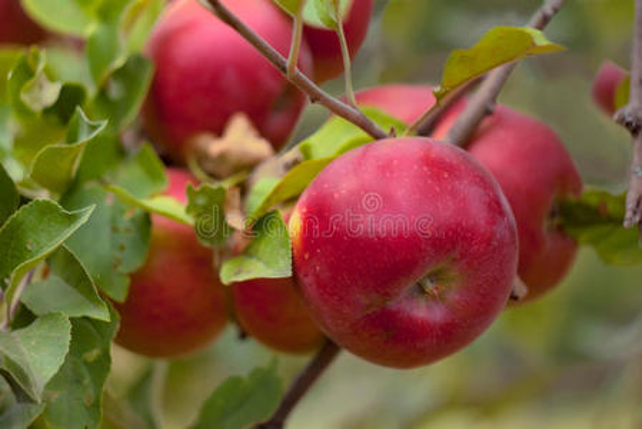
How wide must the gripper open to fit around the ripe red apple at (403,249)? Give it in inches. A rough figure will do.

3 inches.

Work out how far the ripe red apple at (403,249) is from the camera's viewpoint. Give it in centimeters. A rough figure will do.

46 centimeters.

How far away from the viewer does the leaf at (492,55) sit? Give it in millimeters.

485 millimeters.

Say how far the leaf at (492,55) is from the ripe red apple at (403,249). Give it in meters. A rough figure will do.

0.07 meters.

